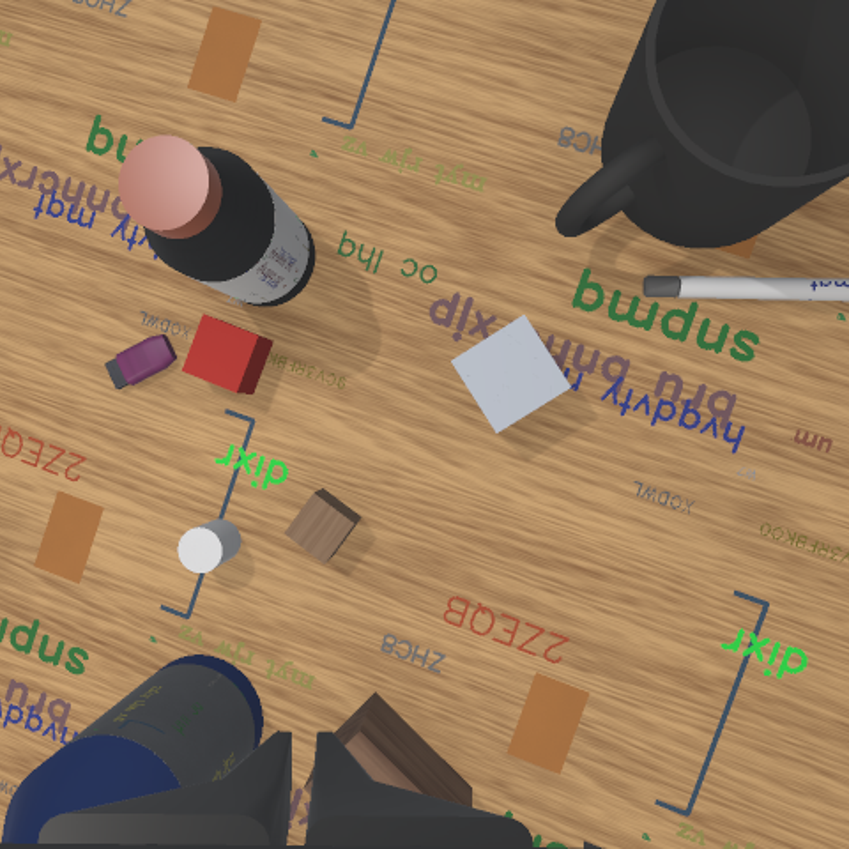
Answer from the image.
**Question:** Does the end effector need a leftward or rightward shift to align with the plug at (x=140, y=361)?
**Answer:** Left.

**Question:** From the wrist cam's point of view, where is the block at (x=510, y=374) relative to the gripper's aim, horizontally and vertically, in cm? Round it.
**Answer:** Right by 7 centimeters, then up by 7 centimeters.

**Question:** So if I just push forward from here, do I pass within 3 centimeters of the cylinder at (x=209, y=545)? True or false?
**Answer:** False.

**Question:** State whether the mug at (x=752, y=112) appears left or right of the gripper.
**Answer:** Right.

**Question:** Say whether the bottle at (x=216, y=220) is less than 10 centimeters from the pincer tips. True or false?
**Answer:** False.

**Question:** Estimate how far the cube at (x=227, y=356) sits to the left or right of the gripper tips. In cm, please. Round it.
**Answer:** Left by 5 centimeters.

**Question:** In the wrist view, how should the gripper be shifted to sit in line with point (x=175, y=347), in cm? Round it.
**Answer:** Left by 7 centimeters, then up by 8 centimeters.

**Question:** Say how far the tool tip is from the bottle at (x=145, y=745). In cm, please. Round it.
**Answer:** 16 centimeters.

